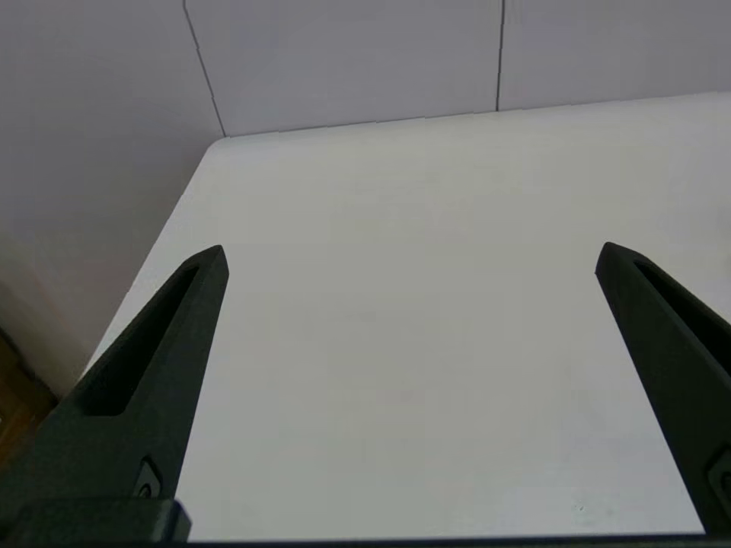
<question>depth from camera for the spot at (x=593, y=215)
Round it. Reply in plain English.</question>
<answer>The distance from the camera to the spot at (x=593, y=215) is 49 cm.</answer>
<question>Is it the spot at (x=32, y=274) or the spot at (x=256, y=233) that's farther from the camera? Reply in plain English.</question>
<answer>Ranking the spot at (x=32, y=274) and the spot at (x=256, y=233) by depth, the farther comes out as the spot at (x=32, y=274).</answer>
<question>Camera distance of the spot at (x=68, y=485)? Round it. Reply in plain English.</question>
<answer>The camera sees the spot at (x=68, y=485) at a depth of 7 cm.</answer>
<question>Could you estimate how far the spot at (x=716, y=41) is from the camera? Round it. Reply in plain English.</question>
<answer>The depth of the spot at (x=716, y=41) is 65 cm.</answer>
<question>Determine whether the spot at (x=456, y=85) is positioned at a distance of less than 170 cm from the camera. Return a boolean.</question>
<answer>True</answer>
<question>How far is the spot at (x=32, y=274) away from the spot at (x=716, y=41)? Round it. Reply in plain English.</question>
<answer>The distance from the spot at (x=32, y=274) to the spot at (x=716, y=41) is 120 cm.</answer>
<question>How far does the camera sit from the spot at (x=406, y=70)? Round it. Reply in plain English.</question>
<answer>The estimated depth of the spot at (x=406, y=70) from the camera is 68 cm.</answer>
<question>How much is the distance from the spot at (x=406, y=70) to the spot at (x=68, y=485)? Round it. Reply in plain English.</question>
<answer>The spot at (x=406, y=70) and the spot at (x=68, y=485) sit about 69 cm from each other.</answer>
